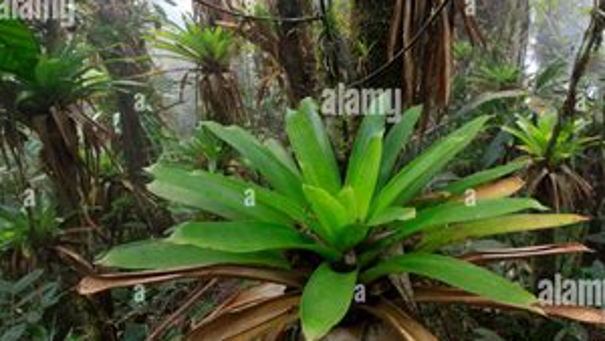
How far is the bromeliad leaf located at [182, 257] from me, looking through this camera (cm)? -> 90.8
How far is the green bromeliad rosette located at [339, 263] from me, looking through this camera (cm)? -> 95.8
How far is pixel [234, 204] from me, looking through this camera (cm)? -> 96.3
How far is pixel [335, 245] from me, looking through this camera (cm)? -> 93.5
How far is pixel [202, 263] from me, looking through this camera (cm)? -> 90.6
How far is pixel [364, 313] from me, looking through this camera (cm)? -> 93.9
